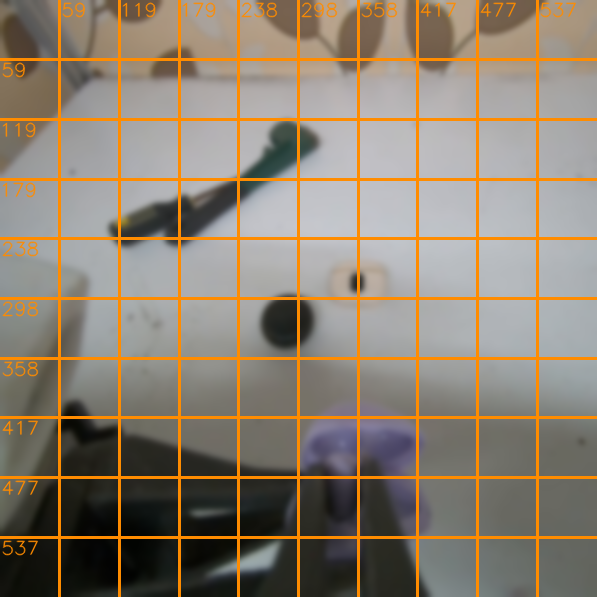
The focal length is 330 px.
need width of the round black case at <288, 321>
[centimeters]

Around 4.9 cm

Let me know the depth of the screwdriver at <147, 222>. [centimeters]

Around 37.9 cm

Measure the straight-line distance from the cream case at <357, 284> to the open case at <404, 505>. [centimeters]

Around 21.0 cm

